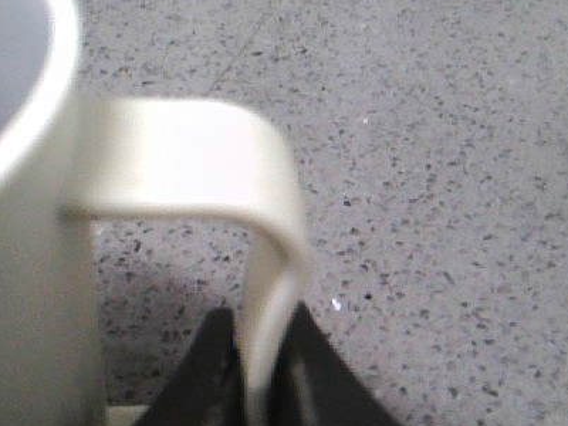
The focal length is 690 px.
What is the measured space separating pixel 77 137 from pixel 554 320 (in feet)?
0.439

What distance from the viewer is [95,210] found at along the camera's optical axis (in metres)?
0.067

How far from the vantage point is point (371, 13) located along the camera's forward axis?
0.263 meters

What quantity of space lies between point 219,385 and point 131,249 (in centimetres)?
9.0

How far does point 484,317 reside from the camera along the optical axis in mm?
167

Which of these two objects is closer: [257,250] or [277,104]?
[257,250]

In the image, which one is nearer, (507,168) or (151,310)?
(151,310)

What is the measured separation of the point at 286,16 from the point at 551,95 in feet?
0.317

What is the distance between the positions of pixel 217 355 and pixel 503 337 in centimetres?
9.4

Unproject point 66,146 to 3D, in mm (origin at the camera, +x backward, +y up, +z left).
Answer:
(-65, 6, 21)

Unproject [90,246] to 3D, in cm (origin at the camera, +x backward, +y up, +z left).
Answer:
(-8.0, -0.4, 2.3)

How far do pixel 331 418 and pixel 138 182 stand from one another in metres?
0.033

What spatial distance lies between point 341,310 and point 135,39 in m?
0.127

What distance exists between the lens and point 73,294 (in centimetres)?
7.4

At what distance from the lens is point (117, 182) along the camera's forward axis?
69 millimetres

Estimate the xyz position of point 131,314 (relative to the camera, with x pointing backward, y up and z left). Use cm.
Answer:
(-15.6, -2.3, 3.4)

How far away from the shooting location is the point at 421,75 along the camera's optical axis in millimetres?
236

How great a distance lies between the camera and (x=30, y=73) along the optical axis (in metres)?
0.080

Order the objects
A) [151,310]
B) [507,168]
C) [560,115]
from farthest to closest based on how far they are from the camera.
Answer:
[560,115] → [507,168] → [151,310]

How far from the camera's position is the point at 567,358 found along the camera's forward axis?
6.38 inches

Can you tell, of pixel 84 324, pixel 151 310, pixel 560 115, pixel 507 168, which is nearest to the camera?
pixel 84 324

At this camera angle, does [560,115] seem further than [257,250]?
Yes

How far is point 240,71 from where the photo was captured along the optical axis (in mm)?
228
